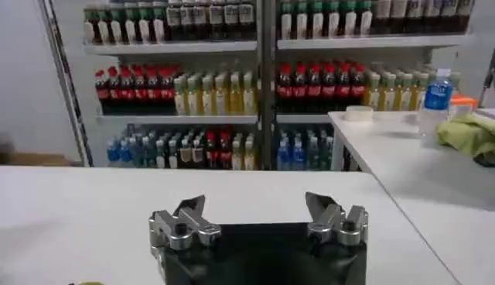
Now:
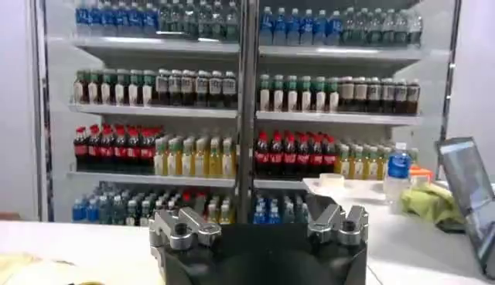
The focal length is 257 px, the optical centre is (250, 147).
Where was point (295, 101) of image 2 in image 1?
[320, 26]
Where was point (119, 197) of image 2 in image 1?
[147, 137]
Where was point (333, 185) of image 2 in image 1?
[361, 119]
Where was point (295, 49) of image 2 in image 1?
out of view
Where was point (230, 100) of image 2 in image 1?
[248, 29]
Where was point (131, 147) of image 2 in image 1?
[150, 88]
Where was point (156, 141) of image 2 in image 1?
[175, 80]
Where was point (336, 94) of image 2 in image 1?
[369, 13]
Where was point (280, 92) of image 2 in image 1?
[304, 16]
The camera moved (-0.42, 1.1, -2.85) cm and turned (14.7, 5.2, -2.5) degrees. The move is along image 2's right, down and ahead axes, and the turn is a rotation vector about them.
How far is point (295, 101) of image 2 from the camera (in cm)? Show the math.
Match in image 1: (320, 26)
Lens distortion: small
Without the rotation = (320, 26) rotated by (-14.7, -5.2, 2.5) degrees = (294, 103)
Shift in y = 103 - 101 = 2 px, too small to triangulate
Depth ≈ 136.1 cm
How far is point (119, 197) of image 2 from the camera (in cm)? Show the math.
Match in image 1: (147, 137)
Lens distortion: small
Without the rotation = (147, 137) rotated by (-14.7, -5.2, 2.5) degrees = (115, 199)
Shift in x = 115 - 119 = -4 px, too small to triangulate
Depth ≈ 138.3 cm
